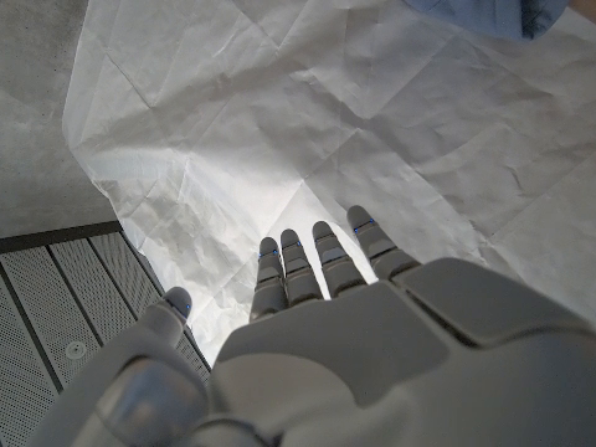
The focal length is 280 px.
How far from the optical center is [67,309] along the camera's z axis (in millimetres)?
1060

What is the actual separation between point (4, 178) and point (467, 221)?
1444 mm

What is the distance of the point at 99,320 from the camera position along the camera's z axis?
1124mm

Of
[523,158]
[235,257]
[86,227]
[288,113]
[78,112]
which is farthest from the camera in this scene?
[86,227]

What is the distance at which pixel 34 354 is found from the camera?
35.02 inches

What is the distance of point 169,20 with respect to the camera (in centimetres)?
65.0

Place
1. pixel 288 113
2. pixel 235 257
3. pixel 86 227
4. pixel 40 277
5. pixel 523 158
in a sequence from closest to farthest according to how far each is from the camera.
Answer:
pixel 523 158 < pixel 288 113 < pixel 235 257 < pixel 40 277 < pixel 86 227

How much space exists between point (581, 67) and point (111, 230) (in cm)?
180.3

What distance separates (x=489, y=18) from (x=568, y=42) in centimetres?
11.4

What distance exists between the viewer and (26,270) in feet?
3.41

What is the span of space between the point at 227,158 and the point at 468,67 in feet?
1.34

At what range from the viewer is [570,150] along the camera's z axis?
0.41m

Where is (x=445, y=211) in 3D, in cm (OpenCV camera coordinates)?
(20.3, -1.4, 42.8)

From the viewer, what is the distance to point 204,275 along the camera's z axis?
2.027 ft

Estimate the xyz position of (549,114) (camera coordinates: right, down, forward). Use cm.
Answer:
(32.4, -13.0, 42.1)

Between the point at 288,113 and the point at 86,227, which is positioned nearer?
the point at 288,113

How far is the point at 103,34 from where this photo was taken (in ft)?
2.45

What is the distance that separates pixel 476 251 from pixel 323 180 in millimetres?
228

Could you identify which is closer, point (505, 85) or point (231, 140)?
point (505, 85)

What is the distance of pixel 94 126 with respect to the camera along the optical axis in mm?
814

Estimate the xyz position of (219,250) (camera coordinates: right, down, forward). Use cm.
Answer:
(-18.4, 5.7, 61.0)

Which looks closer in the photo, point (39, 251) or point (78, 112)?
point (78, 112)

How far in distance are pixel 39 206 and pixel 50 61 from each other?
24.44 inches
